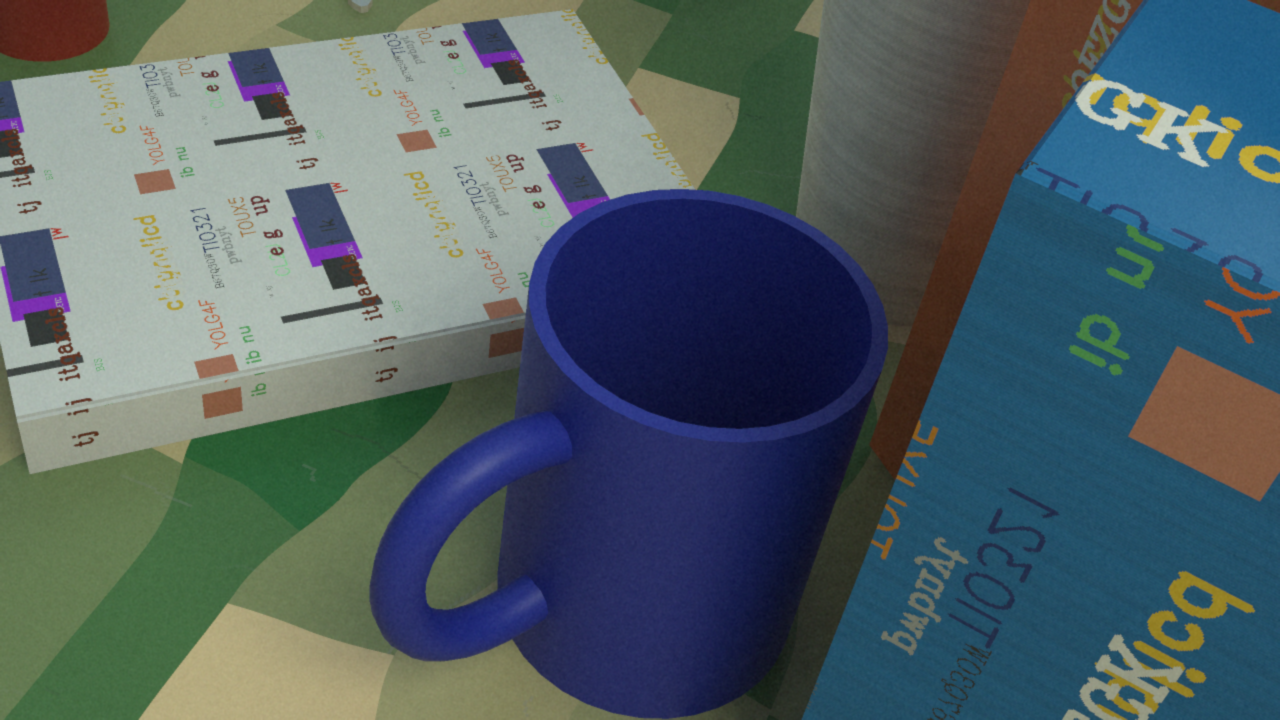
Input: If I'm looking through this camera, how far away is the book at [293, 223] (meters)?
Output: approximately 0.377 meters
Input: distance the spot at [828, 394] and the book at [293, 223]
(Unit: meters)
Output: approximately 0.151 meters
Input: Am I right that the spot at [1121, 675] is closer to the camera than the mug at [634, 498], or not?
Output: yep
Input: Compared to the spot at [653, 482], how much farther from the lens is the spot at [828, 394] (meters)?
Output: approximately 0.041 meters
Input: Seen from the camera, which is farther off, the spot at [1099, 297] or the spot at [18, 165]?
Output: the spot at [18, 165]
